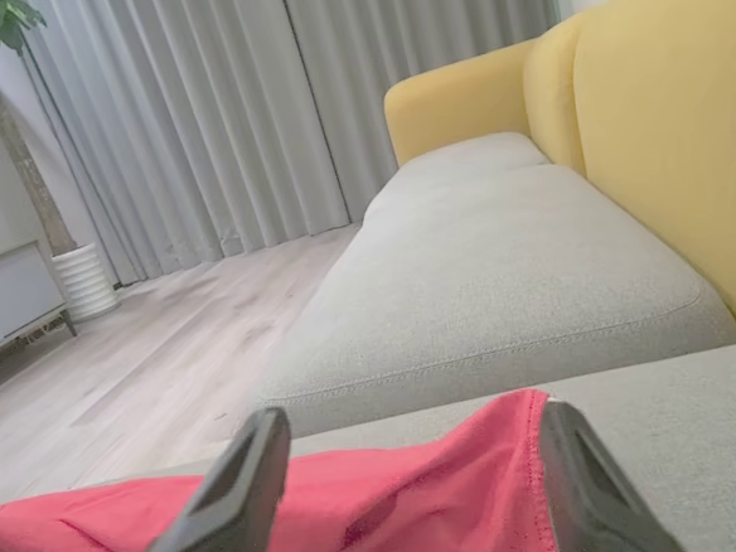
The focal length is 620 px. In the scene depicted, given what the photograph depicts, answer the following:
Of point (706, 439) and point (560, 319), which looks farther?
point (560, 319)

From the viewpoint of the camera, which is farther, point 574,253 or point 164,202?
point 164,202

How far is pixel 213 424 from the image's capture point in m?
1.55

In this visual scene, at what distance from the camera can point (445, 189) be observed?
155.1 cm

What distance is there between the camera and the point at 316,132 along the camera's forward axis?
3845 mm

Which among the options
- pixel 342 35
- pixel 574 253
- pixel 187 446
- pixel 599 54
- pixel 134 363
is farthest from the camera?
pixel 342 35

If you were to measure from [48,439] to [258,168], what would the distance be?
242.3 centimetres

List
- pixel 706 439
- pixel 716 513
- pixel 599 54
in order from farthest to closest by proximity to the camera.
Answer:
pixel 599 54 > pixel 706 439 > pixel 716 513

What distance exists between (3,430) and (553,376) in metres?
2.02

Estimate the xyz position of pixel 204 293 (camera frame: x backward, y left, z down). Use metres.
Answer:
(-3.215, 0.819, 0.094)

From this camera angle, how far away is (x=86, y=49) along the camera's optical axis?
3887 millimetres

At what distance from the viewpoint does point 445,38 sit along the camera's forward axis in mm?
3634

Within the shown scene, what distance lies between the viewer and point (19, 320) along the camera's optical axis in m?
2.83

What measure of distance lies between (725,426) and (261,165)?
3.78 metres

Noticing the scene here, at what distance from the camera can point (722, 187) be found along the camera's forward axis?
0.64 metres

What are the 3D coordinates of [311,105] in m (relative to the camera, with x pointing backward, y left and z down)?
(-3.814, 0.316, -0.969)

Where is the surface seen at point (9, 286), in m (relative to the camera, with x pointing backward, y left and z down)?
(-2.835, 1.571, 0.055)

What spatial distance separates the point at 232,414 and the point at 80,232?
2.86m

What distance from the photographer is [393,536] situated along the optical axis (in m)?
0.26

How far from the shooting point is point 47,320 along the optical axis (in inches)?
118.22

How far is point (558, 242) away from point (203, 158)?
134.83 inches

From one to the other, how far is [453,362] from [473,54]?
10.777 feet

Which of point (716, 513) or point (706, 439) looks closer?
point (716, 513)
